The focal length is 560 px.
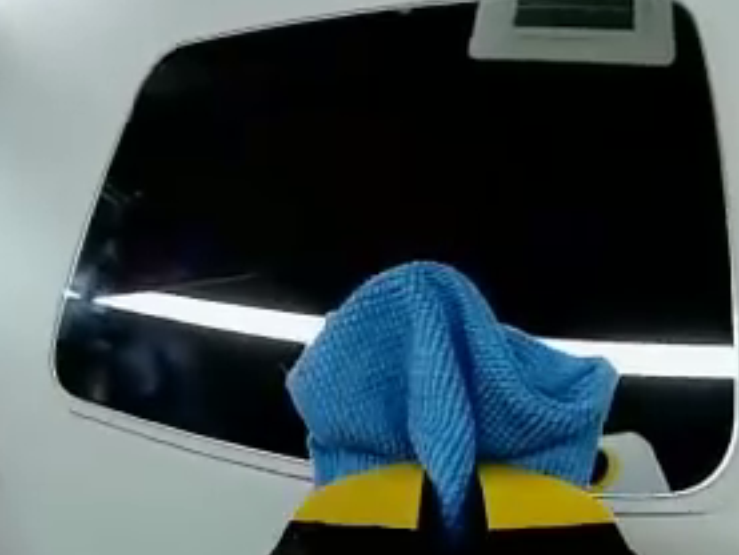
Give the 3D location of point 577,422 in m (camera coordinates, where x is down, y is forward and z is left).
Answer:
(0.030, 0.105, -0.041)

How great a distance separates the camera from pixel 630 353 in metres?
0.13

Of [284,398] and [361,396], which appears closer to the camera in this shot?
[361,396]

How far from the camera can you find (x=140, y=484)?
170mm

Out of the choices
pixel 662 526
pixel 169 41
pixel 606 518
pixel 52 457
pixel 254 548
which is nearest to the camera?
pixel 606 518

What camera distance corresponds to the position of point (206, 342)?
173mm

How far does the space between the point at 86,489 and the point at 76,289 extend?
0.258 feet

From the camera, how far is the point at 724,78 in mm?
145

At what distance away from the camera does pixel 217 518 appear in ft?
0.52

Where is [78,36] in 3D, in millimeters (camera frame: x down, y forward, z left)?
(-146, 298, 188)

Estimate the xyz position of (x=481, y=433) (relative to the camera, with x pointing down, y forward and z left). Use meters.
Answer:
(0.031, 0.105, -0.021)

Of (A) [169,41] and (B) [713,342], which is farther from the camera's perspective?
(A) [169,41]

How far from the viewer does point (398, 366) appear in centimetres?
11.7

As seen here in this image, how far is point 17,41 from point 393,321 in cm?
40.2

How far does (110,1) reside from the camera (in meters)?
0.30

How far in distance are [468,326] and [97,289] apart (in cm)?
15.2

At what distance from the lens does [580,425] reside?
0.11 meters

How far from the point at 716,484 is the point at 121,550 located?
181 millimetres

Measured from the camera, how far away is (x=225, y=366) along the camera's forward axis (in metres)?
0.17

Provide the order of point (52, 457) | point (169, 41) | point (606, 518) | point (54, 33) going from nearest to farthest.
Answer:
1. point (606, 518)
2. point (52, 457)
3. point (169, 41)
4. point (54, 33)

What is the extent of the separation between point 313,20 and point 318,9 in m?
0.01

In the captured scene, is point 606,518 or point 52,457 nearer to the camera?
point 606,518

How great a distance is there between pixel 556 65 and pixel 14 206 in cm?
26.7
